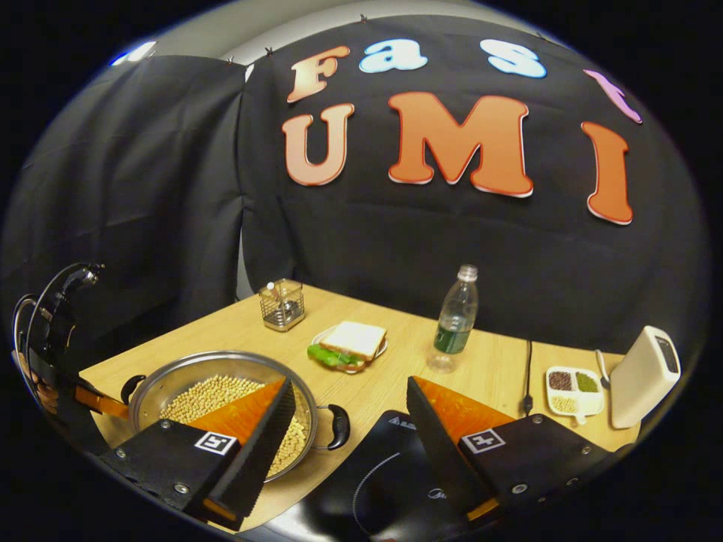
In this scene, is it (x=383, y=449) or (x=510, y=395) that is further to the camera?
(x=510, y=395)

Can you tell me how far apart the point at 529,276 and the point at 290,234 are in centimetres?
77.2

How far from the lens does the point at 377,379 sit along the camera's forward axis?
39.0 cm

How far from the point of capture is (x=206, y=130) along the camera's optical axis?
2.081 ft

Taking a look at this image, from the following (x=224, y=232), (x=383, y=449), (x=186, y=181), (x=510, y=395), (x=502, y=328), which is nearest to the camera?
(x=383, y=449)

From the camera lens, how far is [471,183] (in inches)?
19.04

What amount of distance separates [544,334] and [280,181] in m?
0.993

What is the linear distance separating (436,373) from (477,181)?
18.64 inches

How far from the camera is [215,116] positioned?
0.633 meters

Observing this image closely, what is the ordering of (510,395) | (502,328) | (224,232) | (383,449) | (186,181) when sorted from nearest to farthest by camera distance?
(383,449), (510,395), (502,328), (186,181), (224,232)

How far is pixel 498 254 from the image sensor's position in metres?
0.509

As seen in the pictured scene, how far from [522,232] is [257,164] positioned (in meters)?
0.884

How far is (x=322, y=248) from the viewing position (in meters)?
0.774

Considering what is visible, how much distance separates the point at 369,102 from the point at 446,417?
0.743 metres

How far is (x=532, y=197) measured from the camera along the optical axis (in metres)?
0.416

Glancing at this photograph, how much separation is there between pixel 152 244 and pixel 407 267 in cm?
86.2

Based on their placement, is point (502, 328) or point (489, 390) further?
point (502, 328)

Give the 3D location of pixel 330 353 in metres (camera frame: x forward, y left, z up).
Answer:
(0.419, 0.055, -0.173)

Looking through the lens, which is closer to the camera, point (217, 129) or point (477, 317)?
point (477, 317)

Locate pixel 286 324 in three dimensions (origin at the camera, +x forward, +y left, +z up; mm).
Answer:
(524, 172, -141)

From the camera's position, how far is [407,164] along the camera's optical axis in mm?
542

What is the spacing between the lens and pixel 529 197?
0.421 metres

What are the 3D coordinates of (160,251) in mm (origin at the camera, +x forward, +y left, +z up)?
(632, 714, 84)
